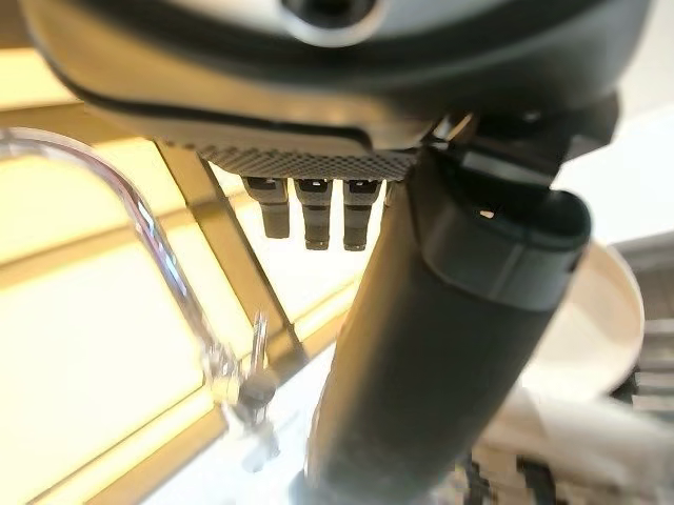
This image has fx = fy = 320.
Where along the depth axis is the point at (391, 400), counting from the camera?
In this image, the depth of the point at (391, 400) is roughly 7.1 cm.
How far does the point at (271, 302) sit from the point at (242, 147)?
From the point at (242, 147) to the point at (271, 302) it is 48.3 cm.
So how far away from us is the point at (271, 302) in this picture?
In camera coordinates, the point at (271, 302) has a depth of 53.1 cm.
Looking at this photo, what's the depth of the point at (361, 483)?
In this image, the depth of the point at (361, 483) is roughly 8.8 cm.
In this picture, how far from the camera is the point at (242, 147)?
The point at (242, 147) lies at roughly 6.8 cm from the camera.
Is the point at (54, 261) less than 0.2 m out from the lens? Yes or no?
no
